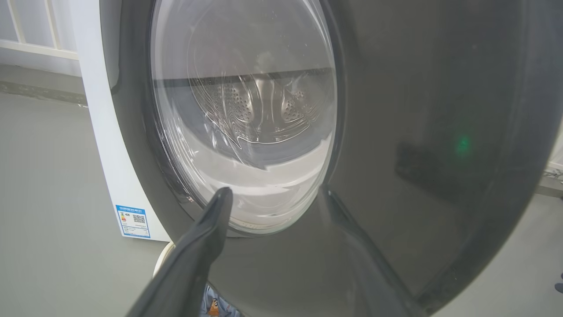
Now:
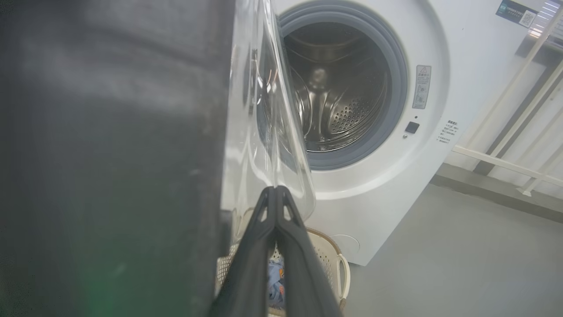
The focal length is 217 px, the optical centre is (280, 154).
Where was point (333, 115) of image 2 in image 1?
[285, 103]
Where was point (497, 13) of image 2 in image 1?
out of view
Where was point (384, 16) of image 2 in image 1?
out of view
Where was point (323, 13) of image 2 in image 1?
out of view
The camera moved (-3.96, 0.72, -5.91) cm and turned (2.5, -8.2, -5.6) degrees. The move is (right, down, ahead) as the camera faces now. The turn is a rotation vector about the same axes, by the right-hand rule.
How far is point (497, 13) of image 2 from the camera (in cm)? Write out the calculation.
Match in image 1: out of view, so can't triangulate
Estimated depth: about 32.6 cm
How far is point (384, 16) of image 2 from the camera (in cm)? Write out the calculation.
Match in image 1: out of view, so can't triangulate
Estimated depth: about 34.9 cm
